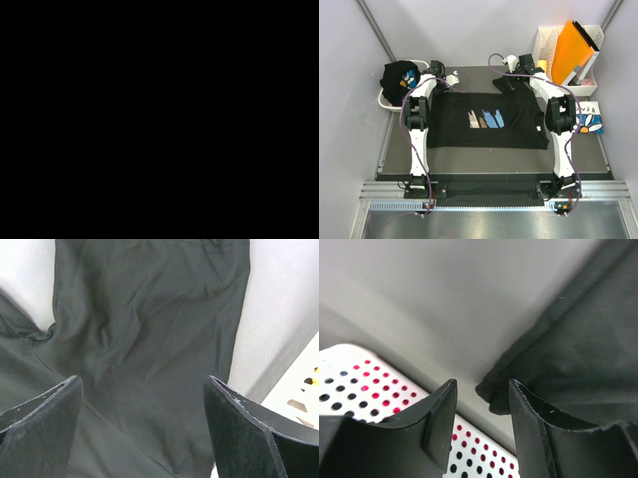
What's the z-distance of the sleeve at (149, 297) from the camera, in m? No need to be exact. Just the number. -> 0.21
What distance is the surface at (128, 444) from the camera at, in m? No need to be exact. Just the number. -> 0.23
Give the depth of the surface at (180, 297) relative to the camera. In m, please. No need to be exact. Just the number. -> 0.22
